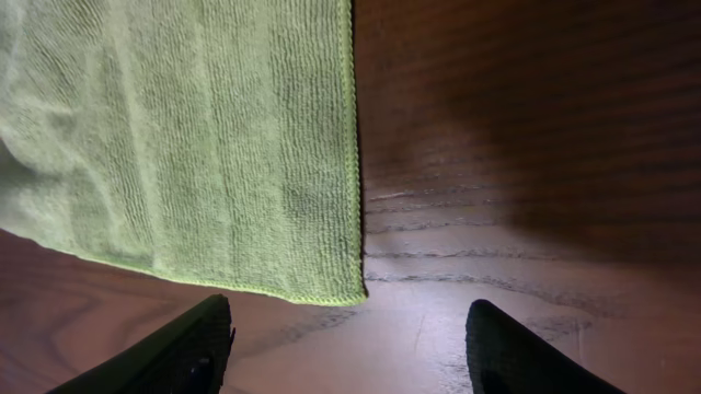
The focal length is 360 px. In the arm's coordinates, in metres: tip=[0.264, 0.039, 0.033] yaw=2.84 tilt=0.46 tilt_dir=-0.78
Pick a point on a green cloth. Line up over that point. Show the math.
Green cloth: pixel (179, 148)
Where the gripper would land: (393, 266)
Error right in the picture ≈ -0.107 m
Error up in the picture ≈ 0.039 m
Picture right, in the arm's axes = (cos(yaw), sin(yaw)) = (cos(2.84), sin(2.84)) = (-0.955, 0.297)
Picture up, in the arm's axes = (-sin(yaw), cos(yaw)) = (-0.297, -0.955)
Move = error right × picture right + error up × picture up = -0.107 × (-0.955, 0.297) + 0.039 × (-0.297, -0.955) = (0.091, -0.069) m
New position = tip + move = (0.264, 0.039) + (0.091, -0.069) = (0.355, -0.030) m
Length of the move = √(0.091² + (-0.069)²) = 0.114 m
Lined up before the move (within 0.02 m)? 0.114 ≥ 0.02, so no
